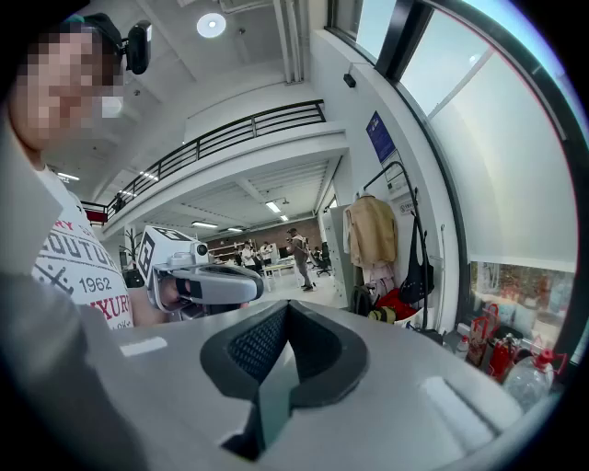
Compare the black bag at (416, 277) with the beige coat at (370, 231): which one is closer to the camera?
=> The black bag is closer to the camera.
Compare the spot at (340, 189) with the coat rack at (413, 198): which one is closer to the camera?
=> The coat rack at (413, 198) is closer to the camera.
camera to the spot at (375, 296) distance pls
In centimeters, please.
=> Somewhere near 137.4 centimeters.
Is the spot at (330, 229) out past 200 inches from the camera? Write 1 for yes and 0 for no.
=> 0
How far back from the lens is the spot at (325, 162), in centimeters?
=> Somewhere near 290.6 centimeters.
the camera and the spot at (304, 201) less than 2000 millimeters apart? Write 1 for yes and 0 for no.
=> 0
